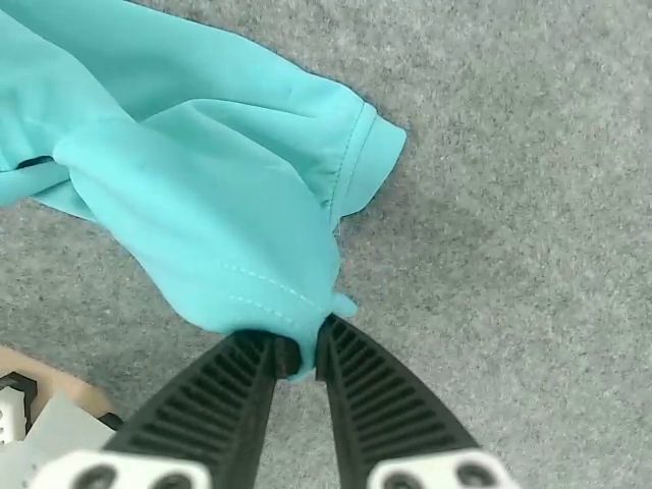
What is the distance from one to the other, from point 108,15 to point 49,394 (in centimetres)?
20.3

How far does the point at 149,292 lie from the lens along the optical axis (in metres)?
0.26

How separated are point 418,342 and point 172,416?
0.24 metres

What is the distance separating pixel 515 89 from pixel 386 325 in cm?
17.2

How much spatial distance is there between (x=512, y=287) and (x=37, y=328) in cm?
29.1

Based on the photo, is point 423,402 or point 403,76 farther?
point 403,76

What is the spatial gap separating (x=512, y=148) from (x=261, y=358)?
0.25 m

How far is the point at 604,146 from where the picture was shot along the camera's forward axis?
1.043 feet

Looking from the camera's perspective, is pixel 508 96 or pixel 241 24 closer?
pixel 241 24

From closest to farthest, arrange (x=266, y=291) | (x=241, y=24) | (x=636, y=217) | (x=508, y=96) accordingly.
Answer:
(x=266, y=291), (x=241, y=24), (x=508, y=96), (x=636, y=217)

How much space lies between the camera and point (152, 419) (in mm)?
86

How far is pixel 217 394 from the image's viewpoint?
97 mm

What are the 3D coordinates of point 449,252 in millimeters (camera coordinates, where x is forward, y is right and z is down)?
(301, 75, 5)

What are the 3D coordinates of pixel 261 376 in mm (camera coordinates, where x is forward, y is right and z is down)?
(106, -17, 30)

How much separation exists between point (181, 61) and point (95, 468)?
196mm

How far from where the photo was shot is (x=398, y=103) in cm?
27.4

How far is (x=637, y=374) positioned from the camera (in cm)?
36.3

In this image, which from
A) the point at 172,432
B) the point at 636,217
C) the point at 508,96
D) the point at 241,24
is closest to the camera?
the point at 172,432

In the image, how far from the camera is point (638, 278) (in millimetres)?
345

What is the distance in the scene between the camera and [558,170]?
312mm

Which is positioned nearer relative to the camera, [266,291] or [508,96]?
[266,291]

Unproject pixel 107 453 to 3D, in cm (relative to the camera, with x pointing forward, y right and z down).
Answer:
(7.5, -3.7, 3.4)

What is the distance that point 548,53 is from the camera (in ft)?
0.96
